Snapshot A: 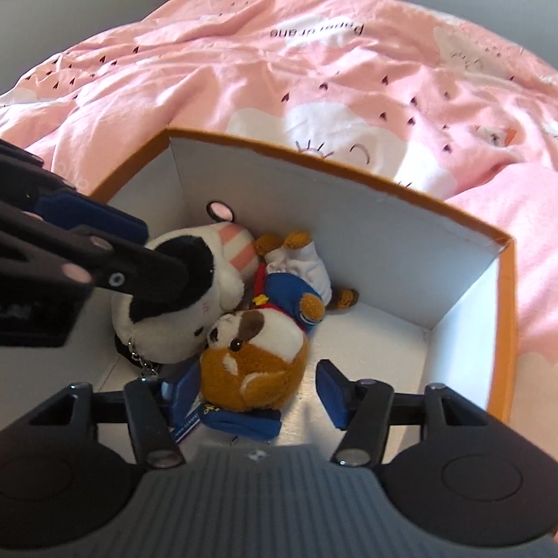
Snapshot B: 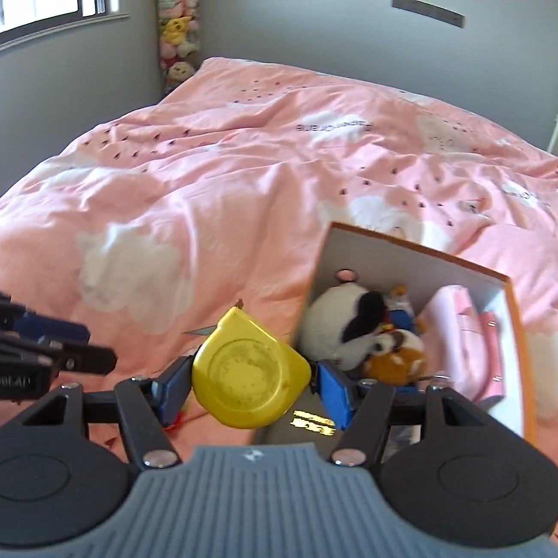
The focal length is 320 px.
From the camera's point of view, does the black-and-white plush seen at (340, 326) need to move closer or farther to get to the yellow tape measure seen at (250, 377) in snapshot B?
Closer.
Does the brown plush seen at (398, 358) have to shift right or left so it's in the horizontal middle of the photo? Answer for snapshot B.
Left.
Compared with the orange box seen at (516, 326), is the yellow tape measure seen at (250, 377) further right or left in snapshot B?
Left.
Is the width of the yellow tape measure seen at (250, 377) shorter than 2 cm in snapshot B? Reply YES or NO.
NO.
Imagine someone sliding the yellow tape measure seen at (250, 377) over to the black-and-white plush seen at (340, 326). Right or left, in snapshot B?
Right.
